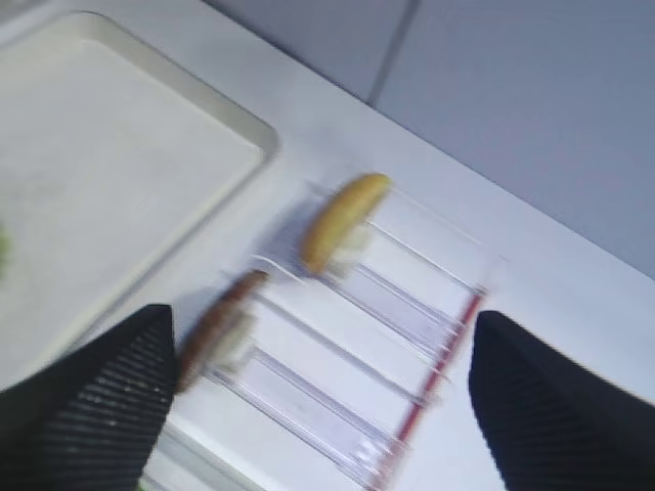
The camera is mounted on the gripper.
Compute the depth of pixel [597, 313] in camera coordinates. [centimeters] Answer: It's roughly 46.2 cm from the lens.
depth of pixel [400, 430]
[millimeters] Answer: 372 mm.
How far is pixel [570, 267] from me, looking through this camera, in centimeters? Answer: 48.1 cm.
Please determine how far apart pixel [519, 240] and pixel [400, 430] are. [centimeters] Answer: About 22.0 cm.
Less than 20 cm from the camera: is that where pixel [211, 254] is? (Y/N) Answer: N
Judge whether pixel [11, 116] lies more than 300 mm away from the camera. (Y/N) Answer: Y
